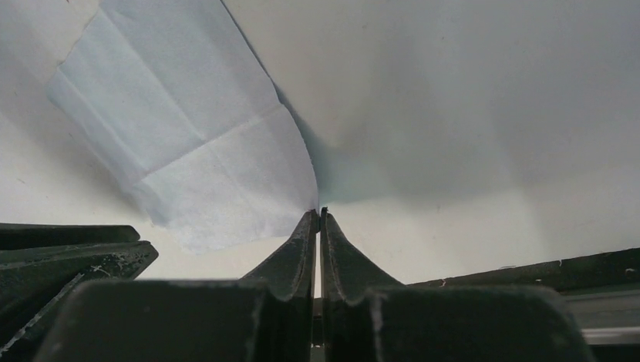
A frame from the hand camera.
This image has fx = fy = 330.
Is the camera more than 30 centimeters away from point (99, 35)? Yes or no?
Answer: No.
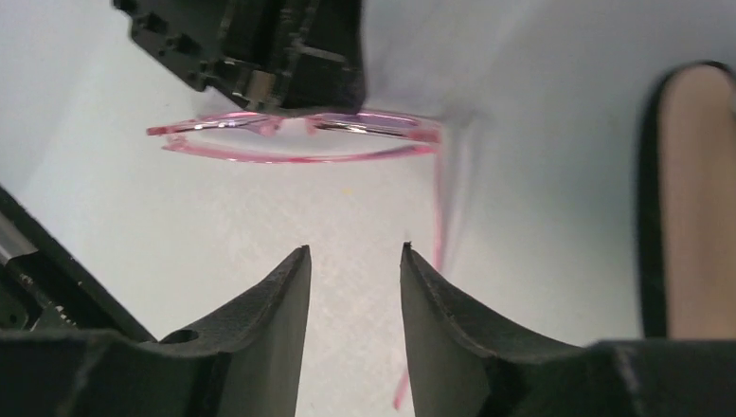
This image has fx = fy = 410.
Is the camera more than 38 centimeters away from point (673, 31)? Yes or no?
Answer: No.
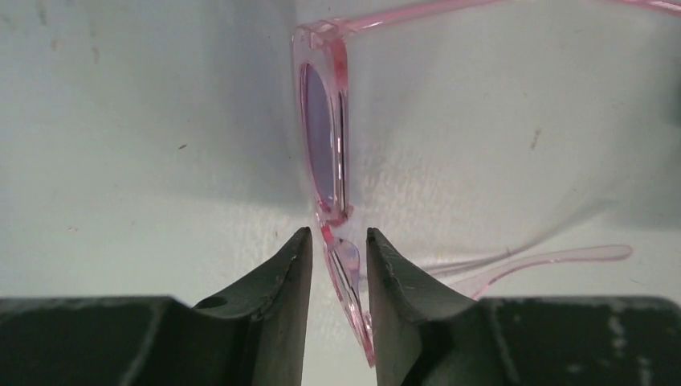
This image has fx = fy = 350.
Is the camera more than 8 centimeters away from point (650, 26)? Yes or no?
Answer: Yes.
